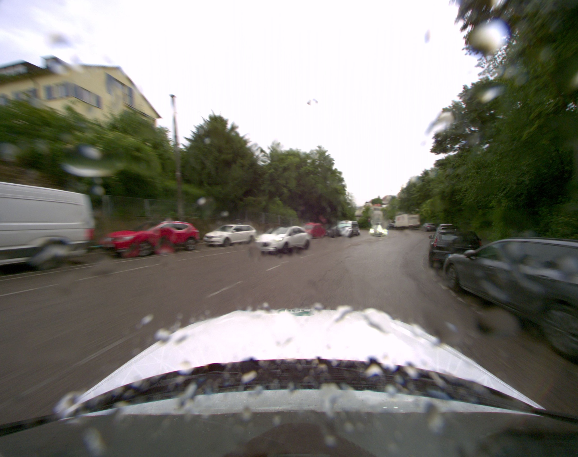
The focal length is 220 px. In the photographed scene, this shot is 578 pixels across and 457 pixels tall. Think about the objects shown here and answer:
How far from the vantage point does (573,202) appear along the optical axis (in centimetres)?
677

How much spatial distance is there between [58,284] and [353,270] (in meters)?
7.88

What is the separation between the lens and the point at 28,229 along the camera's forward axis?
6.28 metres

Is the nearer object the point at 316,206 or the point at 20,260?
the point at 20,260

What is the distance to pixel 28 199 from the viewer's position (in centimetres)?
634

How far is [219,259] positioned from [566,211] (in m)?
12.6

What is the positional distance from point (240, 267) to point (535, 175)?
1214 cm

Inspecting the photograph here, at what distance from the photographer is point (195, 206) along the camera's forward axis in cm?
1907

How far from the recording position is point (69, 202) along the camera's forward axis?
288 inches

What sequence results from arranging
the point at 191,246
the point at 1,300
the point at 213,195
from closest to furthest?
the point at 1,300, the point at 191,246, the point at 213,195

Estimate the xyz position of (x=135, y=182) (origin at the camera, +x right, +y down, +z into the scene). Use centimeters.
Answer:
(-1026, -290, 1410)

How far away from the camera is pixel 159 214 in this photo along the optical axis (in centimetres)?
1543

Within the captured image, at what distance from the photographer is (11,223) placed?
5.96m

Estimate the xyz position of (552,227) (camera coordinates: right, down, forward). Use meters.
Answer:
(8.61, 0.00, 7.18)

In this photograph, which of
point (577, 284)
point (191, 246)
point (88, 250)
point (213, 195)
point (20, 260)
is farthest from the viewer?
point (213, 195)

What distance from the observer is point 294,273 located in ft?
22.5

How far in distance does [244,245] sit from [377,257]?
8699 millimetres

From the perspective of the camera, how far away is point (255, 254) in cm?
1103

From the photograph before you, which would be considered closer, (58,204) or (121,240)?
(58,204)

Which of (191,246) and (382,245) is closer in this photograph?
(191,246)

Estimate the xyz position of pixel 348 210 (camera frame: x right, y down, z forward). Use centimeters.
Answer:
(1060, -320, 4129)

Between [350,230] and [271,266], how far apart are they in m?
26.5

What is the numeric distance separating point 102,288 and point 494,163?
14.8 m
